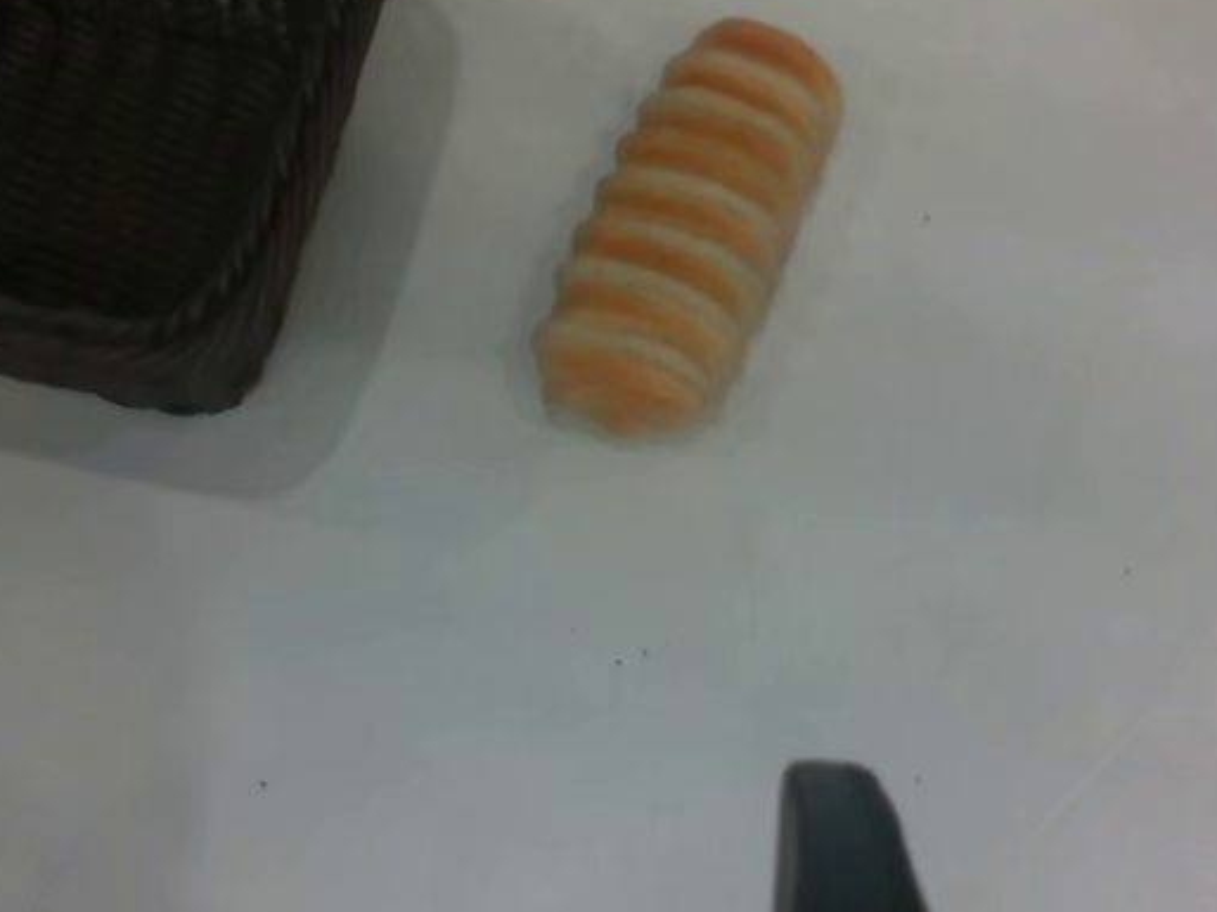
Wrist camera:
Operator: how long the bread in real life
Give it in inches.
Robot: Probably 5.4 inches.
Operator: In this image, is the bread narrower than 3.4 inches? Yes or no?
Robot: yes
